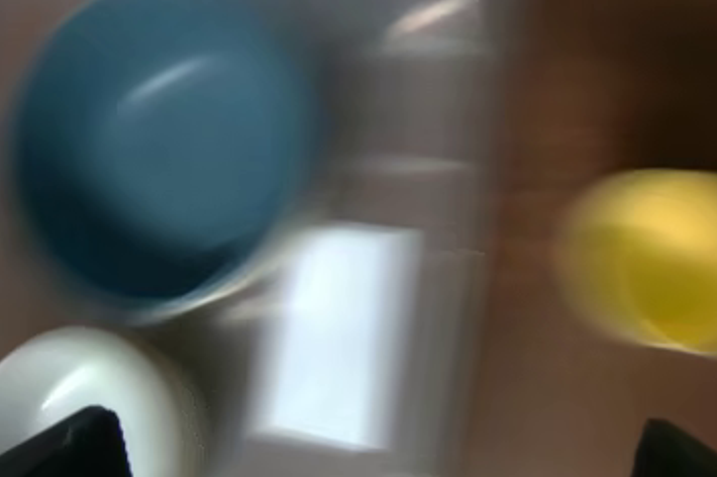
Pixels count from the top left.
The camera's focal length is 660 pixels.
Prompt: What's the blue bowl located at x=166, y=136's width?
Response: ~16 cm

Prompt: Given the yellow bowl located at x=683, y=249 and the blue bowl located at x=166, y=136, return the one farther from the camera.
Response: the blue bowl

